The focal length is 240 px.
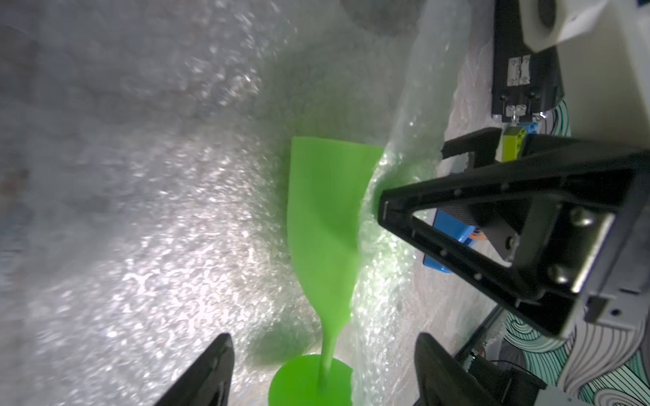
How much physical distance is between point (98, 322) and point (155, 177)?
70 millimetres

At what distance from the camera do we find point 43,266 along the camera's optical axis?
10.2 centimetres

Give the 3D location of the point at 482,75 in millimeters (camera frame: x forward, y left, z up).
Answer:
(302, -197, 149)

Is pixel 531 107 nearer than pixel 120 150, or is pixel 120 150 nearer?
pixel 120 150

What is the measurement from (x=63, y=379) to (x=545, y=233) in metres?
0.219

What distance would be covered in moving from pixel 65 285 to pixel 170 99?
9.0cm

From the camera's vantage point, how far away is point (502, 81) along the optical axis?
317 mm

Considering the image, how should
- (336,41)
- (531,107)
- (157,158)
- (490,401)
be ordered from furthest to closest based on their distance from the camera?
(531,107) → (336,41) → (157,158) → (490,401)

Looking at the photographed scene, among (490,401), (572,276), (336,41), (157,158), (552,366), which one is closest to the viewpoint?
(490,401)

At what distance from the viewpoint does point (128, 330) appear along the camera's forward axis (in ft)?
0.409

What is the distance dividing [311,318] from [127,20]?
207 millimetres

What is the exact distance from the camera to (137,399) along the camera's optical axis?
0.136 metres

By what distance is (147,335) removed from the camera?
131mm

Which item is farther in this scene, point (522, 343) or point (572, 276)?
point (522, 343)

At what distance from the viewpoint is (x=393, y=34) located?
0.194 m

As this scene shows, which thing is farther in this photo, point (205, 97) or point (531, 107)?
point (531, 107)

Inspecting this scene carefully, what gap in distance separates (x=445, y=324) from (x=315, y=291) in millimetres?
366

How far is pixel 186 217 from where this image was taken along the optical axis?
13.0 centimetres

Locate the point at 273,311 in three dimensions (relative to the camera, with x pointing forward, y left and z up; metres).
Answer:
(0.179, 0.038, -0.074)

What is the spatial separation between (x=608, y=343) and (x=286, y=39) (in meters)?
0.869

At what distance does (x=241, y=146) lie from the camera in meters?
0.140

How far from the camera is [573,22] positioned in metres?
0.101

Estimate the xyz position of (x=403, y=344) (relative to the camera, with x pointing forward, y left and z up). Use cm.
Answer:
(32.5, -10.5, -17.7)
